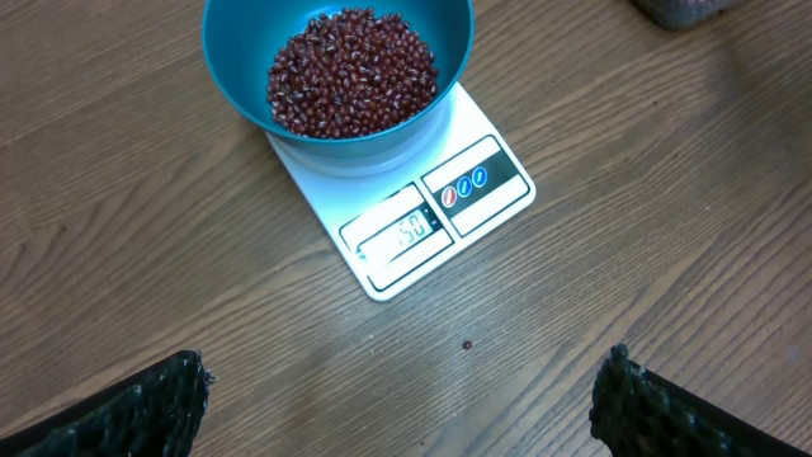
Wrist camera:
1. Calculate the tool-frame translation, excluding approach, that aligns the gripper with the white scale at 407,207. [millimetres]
1 mm to the right, 48 mm down
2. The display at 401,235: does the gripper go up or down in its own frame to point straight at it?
Down
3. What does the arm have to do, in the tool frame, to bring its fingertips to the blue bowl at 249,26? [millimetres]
109 mm to the left, 74 mm up, 246 mm forward
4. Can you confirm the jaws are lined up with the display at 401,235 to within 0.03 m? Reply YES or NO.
NO
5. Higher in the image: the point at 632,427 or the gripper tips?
The gripper tips
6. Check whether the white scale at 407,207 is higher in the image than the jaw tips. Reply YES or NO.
YES
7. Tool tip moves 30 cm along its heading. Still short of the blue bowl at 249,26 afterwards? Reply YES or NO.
NO
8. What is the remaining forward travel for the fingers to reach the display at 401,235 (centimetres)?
Roughly 20.1 cm
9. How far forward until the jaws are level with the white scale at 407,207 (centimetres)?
Roughly 21.3 cm
